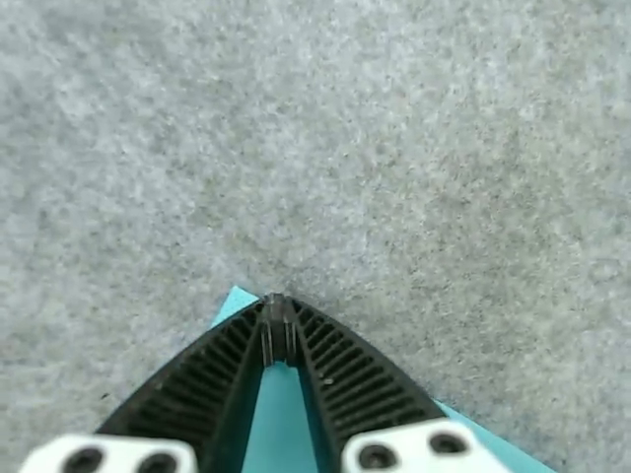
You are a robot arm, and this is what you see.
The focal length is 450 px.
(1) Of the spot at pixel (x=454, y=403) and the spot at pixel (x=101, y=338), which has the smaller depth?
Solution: The spot at pixel (x=101, y=338)
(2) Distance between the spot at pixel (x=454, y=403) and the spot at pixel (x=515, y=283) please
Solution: Approximately 4.3 cm
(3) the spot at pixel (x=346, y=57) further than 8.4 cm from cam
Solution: Yes
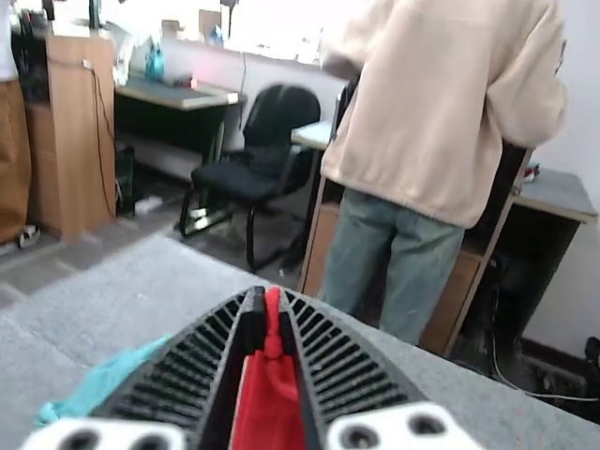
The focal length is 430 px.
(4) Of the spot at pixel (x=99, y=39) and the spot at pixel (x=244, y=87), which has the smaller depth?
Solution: The spot at pixel (x=99, y=39)
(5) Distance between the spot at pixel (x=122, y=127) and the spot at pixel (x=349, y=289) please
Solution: Approximately 178.6 cm
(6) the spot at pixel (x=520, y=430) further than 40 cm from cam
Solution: Yes
